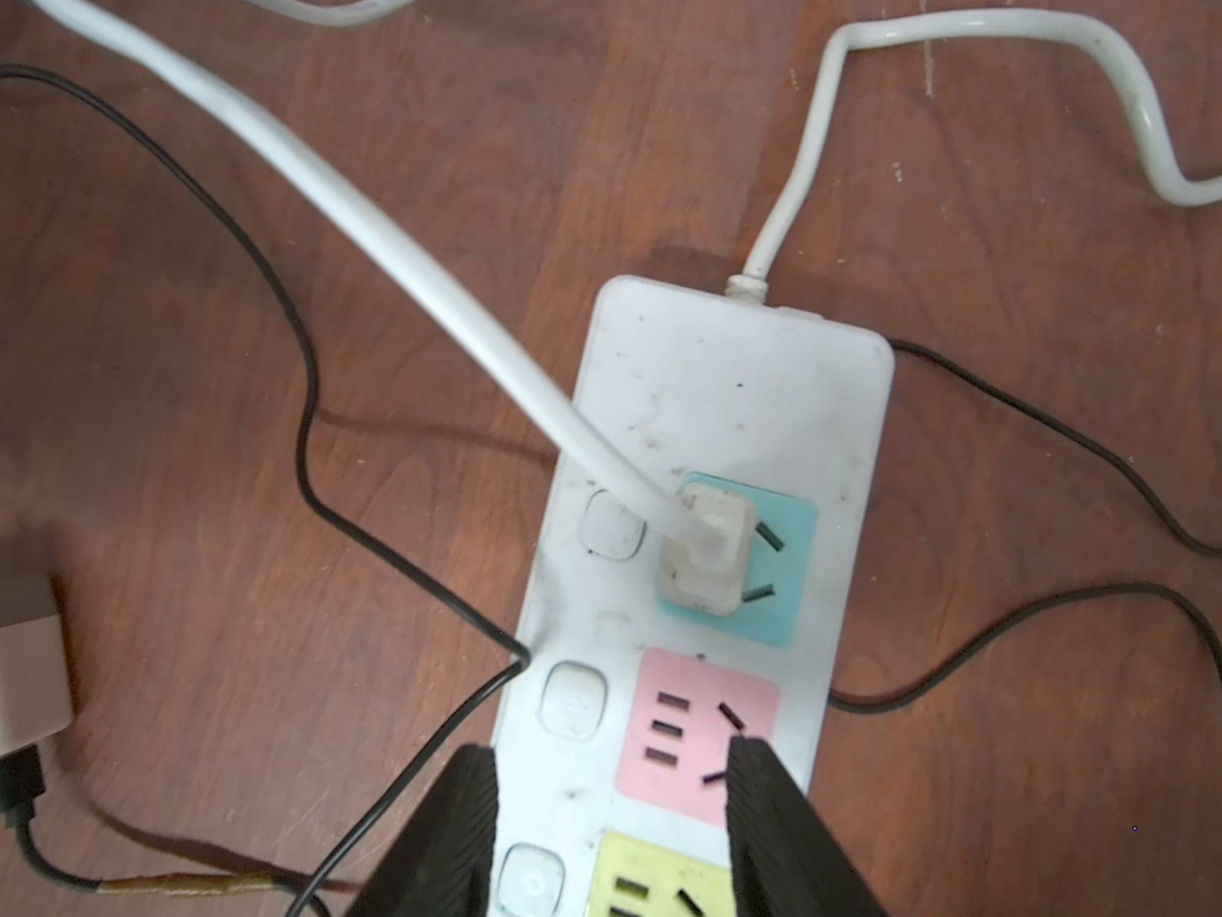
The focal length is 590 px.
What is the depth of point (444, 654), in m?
0.179
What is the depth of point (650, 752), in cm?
14.1
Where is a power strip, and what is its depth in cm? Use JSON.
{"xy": [735, 394], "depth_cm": 14.9}
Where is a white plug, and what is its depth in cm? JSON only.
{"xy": [700, 577], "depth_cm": 13.8}
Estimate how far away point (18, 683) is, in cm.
17.0
